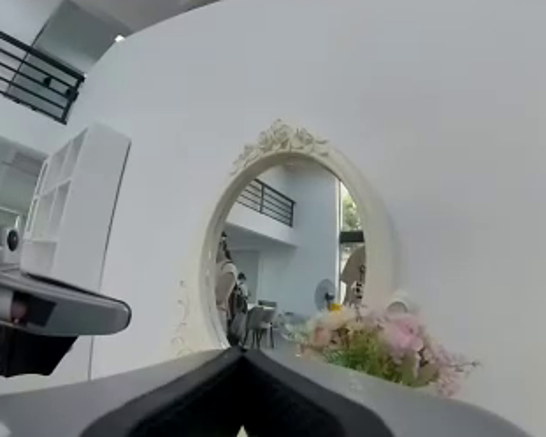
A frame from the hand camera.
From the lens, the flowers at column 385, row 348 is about 0.333 m away.
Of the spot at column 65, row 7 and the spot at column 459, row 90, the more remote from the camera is the spot at column 65, row 7.
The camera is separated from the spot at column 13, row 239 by 0.161 m.
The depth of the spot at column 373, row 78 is 0.616 m.
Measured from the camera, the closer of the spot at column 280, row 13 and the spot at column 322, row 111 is the spot at column 322, row 111.
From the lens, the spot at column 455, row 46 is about 0.526 m away.
